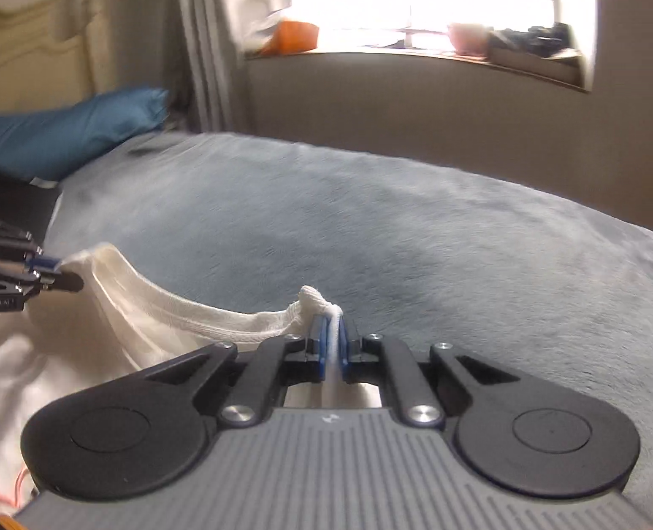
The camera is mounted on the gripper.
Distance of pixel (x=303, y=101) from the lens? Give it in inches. 48.7in
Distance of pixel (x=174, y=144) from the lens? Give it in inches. 23.3in
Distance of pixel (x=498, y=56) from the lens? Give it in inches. 31.8in
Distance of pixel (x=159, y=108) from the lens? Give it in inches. 34.1in
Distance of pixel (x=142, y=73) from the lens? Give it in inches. 45.3in
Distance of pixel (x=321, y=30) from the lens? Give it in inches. 48.7in
